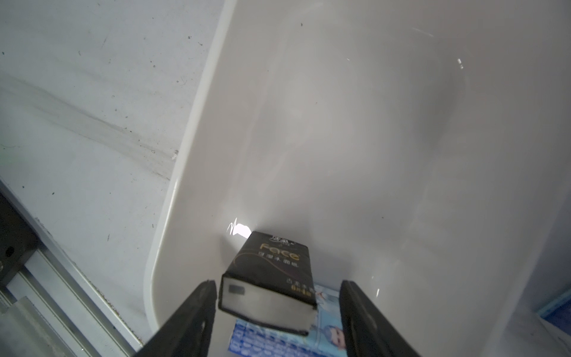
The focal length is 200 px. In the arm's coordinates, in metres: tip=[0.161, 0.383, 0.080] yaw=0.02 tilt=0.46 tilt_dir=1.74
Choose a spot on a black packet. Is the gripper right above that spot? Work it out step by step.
Black packet: at (271, 268)
Going straight down, the gripper lands at: (279, 292)
Offset right in the image: about -0.005 m
Offset up in the image: about 0.004 m
Image right, in the arm's axes = (cos(yaw), sin(yaw)) = (cos(0.02), sin(0.02)) = (1.000, 0.020)
Image up, in the arm's axes = (-sin(yaw), cos(yaw)) = (-0.020, 1.000)
Move = offset right * image right + offset up * image up = -0.005 * (1.000, 0.020) + 0.004 * (-0.020, 1.000) = (-0.005, 0.004) m
Target = tip + move = (0.161, 0.383) + (-0.005, 0.004) = (0.156, 0.387) m
Length of the move = sqrt((-0.005)^2 + 0.004^2) = 0.006 m
Lined up (within 0.02 m)? 0.006 < 0.02, so yes
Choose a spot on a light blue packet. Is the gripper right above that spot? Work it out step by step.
Light blue packet: at (278, 340)
Going straight down, the gripper lands at: (279, 292)
Offset right in the image: about -0.002 m
Offset up in the image: about -0.032 m
Image right, in the arm's axes = (cos(yaw), sin(yaw)) = (cos(0.02), sin(0.02)) = (1.000, 0.020)
Image up, in the arm's axes = (-sin(yaw), cos(yaw)) = (-0.020, 1.000)
Move = offset right * image right + offset up * image up = -0.002 * (1.000, 0.020) + (-0.032) * (-0.020, 1.000) = (-0.001, -0.032) m
Target = tip + move = (0.161, 0.383) + (-0.001, -0.032) = (0.160, 0.351) m
Length of the move = sqrt((-0.001)^2 + (-0.032)^2) = 0.032 m
Lined up (within 0.02 m)? 0.032 >= 0.02, so no
